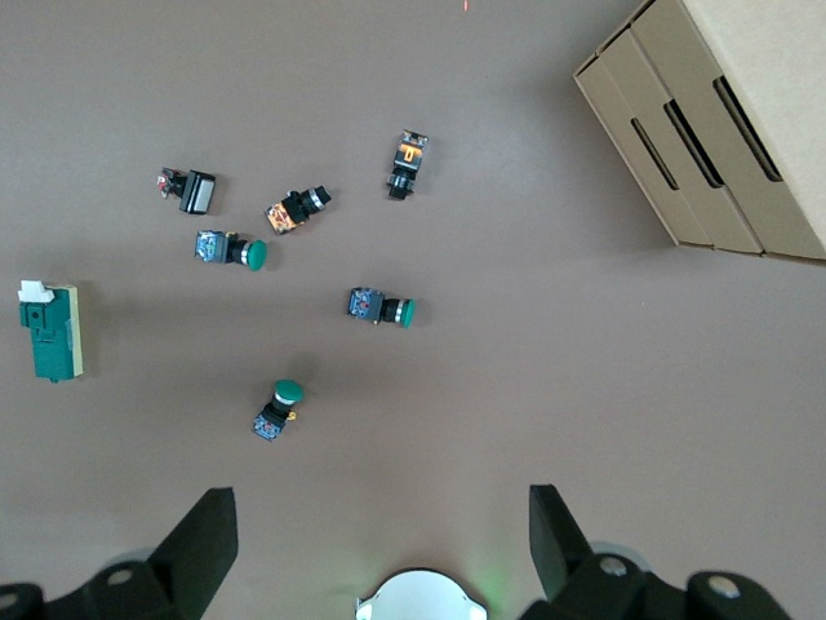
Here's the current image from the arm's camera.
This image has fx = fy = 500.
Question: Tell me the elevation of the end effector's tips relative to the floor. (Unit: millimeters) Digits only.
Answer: 480

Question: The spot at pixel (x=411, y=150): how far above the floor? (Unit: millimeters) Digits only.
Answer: 35

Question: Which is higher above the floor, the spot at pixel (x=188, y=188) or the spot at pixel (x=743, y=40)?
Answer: spot at pixel (x=743, y=40)

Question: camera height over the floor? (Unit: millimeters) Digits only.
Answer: 628

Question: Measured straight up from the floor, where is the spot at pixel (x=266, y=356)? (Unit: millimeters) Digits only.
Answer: 0

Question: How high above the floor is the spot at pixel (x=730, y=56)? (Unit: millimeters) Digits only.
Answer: 252

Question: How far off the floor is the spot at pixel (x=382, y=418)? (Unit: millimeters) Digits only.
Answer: 0

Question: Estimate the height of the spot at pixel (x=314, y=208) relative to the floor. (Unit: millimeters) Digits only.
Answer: 24

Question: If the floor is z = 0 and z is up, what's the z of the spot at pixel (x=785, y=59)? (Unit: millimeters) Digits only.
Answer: 253

